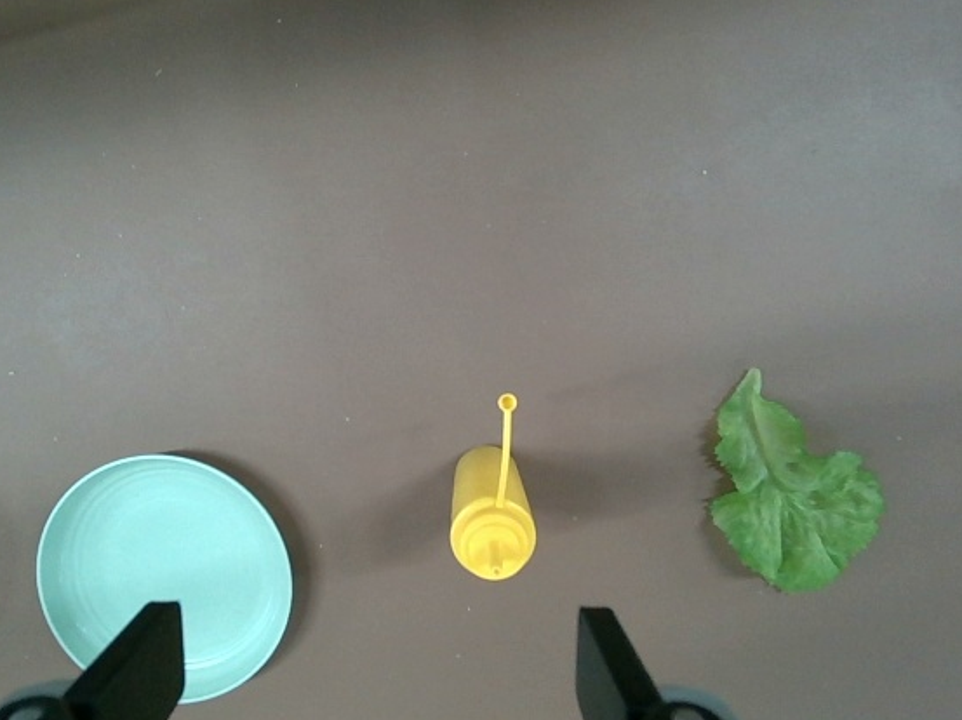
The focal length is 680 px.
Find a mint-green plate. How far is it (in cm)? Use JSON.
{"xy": [153, 526], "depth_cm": 52.7}
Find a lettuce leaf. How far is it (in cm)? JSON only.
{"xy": [802, 512], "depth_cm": 49.6}
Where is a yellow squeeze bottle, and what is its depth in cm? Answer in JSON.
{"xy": [493, 522], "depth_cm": 36.8}
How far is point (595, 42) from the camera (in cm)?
47.7
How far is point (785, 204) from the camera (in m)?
0.483
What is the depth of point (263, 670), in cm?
54.3
